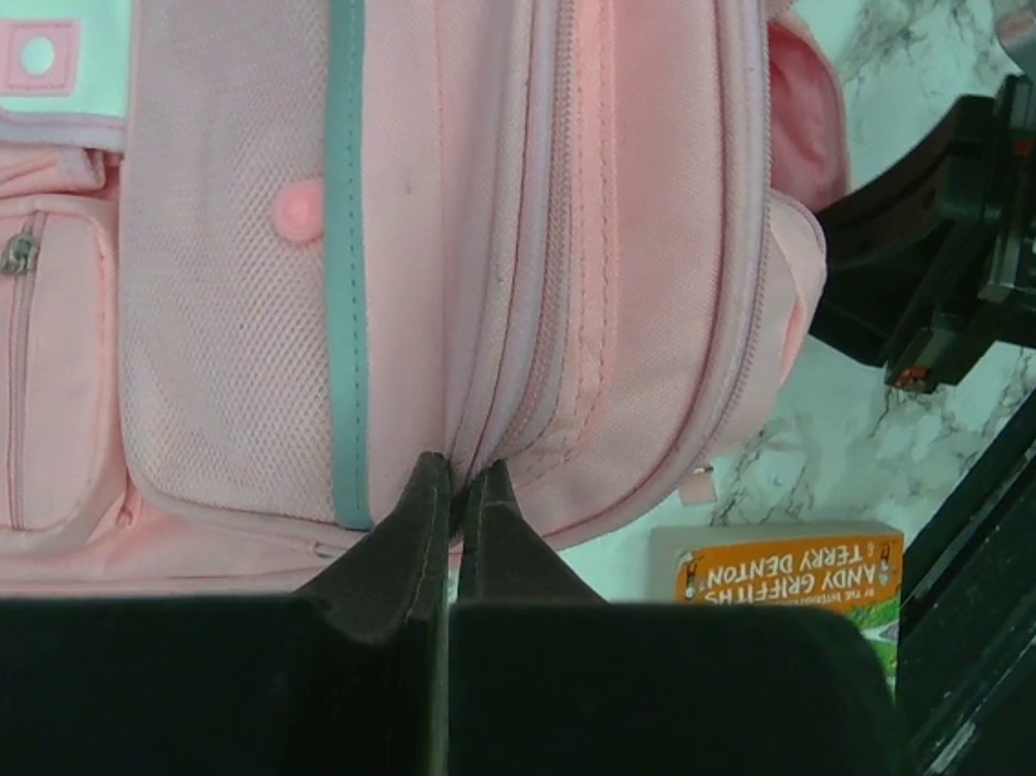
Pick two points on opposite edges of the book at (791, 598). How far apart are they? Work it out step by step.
True span ≈ 13.4 cm
Edge pixels: (650, 591), (899, 604)
Span in pixels = √((899 − 650)² + (604 − 591)²) = 249 px
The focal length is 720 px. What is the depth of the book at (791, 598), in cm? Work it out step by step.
Distance from the camera = focal length × true span / span in pixels = 720 × 13.4 / 249 = 38.7 cm
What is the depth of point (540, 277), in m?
0.130
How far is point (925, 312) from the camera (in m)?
0.249
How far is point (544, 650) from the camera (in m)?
0.033
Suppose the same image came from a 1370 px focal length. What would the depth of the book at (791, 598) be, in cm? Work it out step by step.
Distance from the camera = focal length × true span / span in pixels = 1370 × 13.4 / 249 = 73.7 cm
